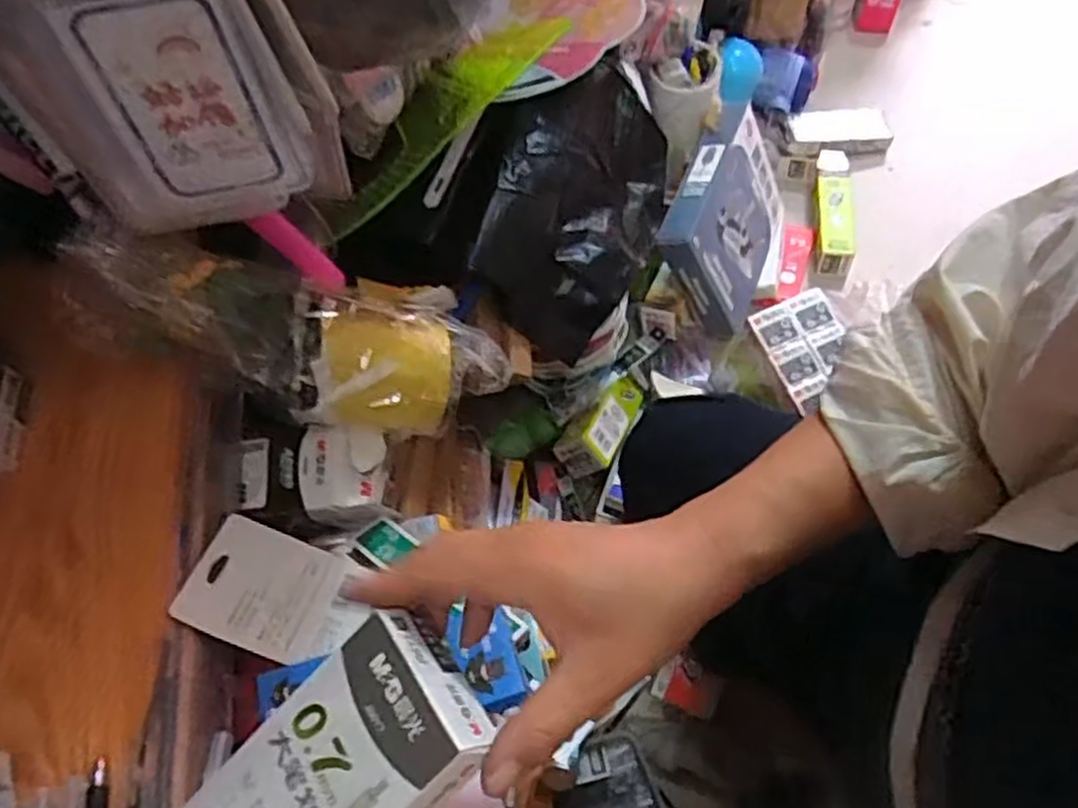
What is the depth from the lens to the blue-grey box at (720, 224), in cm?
98.3
